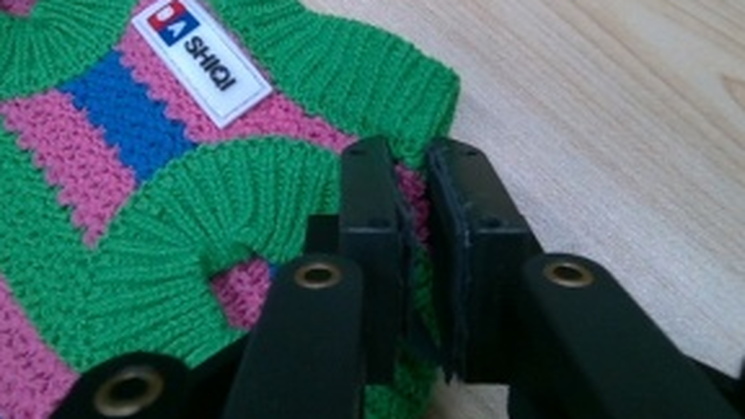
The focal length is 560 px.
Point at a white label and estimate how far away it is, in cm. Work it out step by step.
Location: (226, 86)
Opposite edges: (177, 75), (225, 35)
Span in pixels = sqrt((225 - 177)^2 + (75 - 35)^2) = 62 px
True span ≈ 1.4 cm
Depth = focal length * true span / span in pixels = 560 * 1.4 / 62 = 12.6 cm
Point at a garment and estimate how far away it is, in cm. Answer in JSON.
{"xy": [58, 228], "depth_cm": 9.3}
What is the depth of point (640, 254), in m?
0.111
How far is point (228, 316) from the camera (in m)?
0.086
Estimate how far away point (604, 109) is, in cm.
12.4
